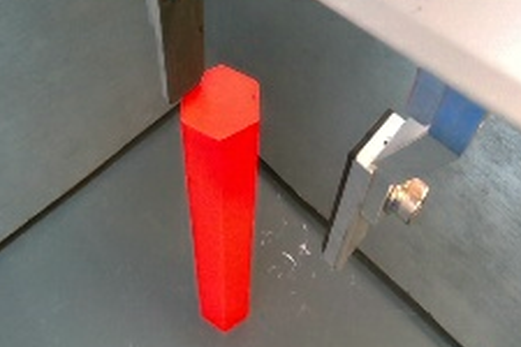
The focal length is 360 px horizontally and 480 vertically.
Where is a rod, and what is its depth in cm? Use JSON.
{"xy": [223, 197], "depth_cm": 18.0}
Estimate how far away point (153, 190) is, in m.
0.34
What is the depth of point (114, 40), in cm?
34.6
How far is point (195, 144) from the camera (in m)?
0.17
